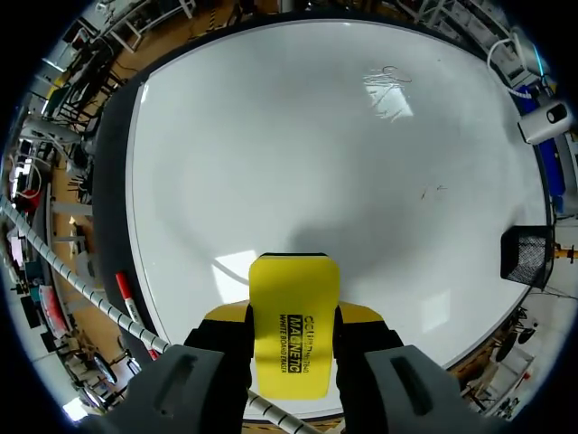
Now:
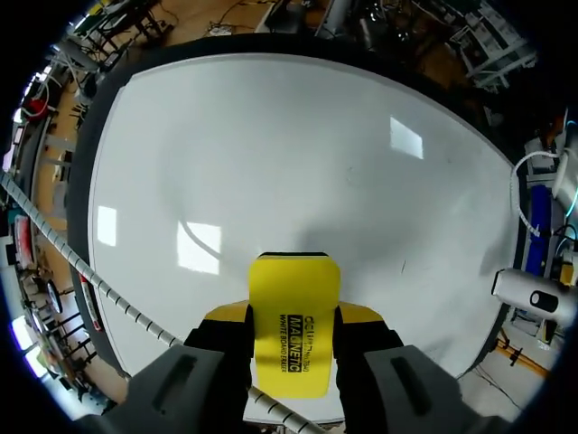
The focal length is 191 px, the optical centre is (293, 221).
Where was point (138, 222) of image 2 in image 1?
[206, 161]
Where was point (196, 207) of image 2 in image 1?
[278, 116]
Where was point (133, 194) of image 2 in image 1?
[192, 140]
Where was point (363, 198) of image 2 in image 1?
[404, 84]
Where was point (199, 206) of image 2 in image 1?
[281, 114]
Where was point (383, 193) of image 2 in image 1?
[413, 80]
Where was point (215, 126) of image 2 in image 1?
[268, 64]
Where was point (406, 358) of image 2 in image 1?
on the gripper
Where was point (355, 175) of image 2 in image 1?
[389, 72]
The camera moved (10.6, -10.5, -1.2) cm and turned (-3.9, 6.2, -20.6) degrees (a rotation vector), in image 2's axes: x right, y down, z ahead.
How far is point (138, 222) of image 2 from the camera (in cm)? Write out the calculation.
Same point in image 1: (206, 161)
Lens distortion: too large to triangulate
Estimated depth ≈ 17.1 cm
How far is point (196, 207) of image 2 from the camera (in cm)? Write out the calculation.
Same point in image 1: (278, 116)
Lens distortion: too large to triangulate
Estimated depth ≈ 17.5 cm
